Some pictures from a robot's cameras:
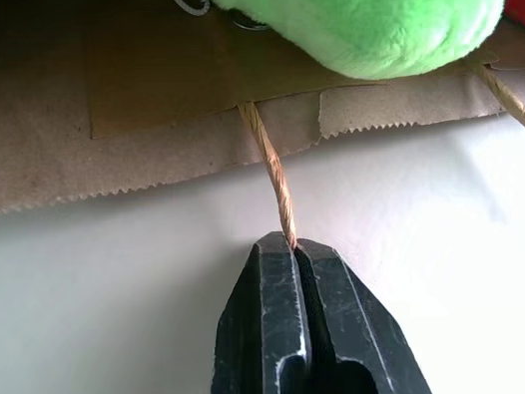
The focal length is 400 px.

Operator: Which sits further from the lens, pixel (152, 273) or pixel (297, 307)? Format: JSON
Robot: {"value": "pixel (152, 273)"}
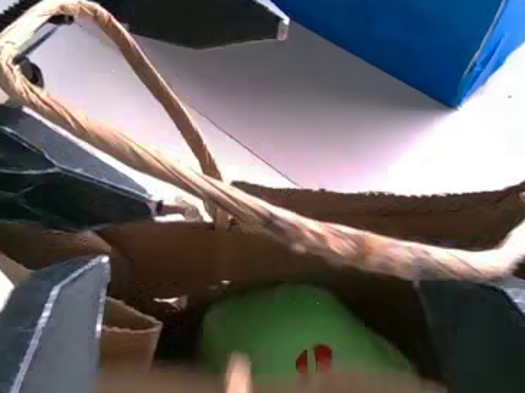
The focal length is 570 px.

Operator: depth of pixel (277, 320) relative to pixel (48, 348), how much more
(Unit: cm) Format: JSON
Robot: {"value_cm": 12.4}
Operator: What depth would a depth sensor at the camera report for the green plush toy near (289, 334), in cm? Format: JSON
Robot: {"value_cm": 18.8}
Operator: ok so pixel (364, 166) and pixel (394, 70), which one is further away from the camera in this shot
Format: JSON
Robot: {"value": "pixel (394, 70)"}
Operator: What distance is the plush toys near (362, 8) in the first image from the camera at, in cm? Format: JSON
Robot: {"value_cm": 7.3}
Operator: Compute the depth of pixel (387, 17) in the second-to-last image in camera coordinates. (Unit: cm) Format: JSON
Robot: {"value_cm": 7.3}
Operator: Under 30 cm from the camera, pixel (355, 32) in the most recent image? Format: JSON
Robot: {"value": false}
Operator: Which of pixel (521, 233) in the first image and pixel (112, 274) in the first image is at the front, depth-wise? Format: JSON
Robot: {"value": "pixel (112, 274) in the first image"}
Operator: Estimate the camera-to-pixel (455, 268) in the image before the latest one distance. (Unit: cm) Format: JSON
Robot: {"value_cm": 11.4}
